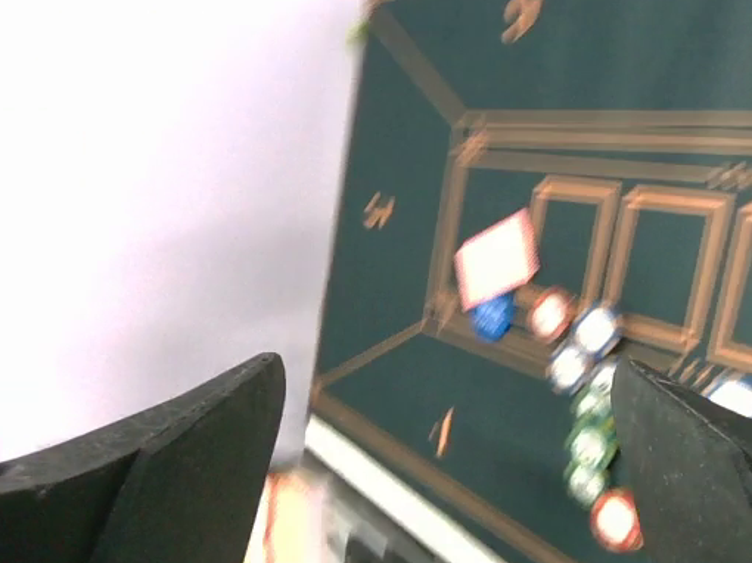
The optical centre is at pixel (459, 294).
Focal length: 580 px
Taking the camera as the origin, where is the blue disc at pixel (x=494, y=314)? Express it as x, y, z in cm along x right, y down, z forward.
(3.3, 1.9, 55.0)
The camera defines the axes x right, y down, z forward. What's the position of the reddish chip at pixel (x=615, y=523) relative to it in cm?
(11.7, 17.3, 43.4)
